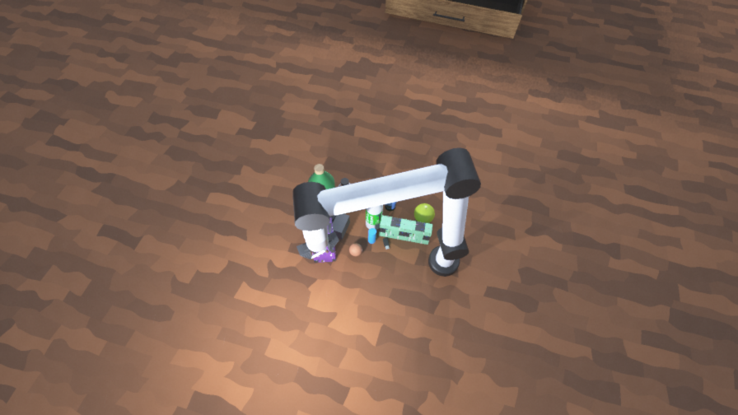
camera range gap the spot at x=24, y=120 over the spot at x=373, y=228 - 0.3 meters
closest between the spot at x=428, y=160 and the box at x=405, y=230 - the box at x=405, y=230
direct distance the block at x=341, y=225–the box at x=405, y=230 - 0.2 meters
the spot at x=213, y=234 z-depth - 1.4 meters
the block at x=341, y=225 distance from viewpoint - 1.4 meters
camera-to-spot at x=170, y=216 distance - 1.5 meters
